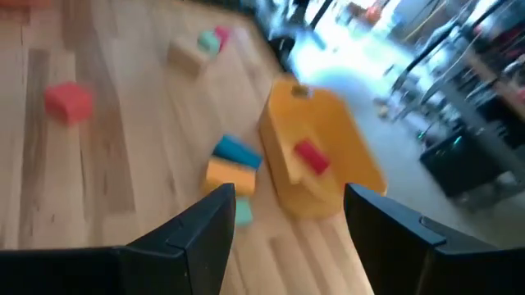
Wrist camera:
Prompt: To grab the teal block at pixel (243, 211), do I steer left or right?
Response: left

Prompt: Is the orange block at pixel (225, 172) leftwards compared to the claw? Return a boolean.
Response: true

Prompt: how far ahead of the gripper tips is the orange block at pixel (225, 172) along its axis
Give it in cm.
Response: approx. 18.7 cm

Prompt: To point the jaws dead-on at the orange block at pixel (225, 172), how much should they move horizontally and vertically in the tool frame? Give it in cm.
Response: 6.0 cm to the left, 8.1 cm down

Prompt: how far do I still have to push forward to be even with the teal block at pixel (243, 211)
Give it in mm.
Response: approx. 168 mm

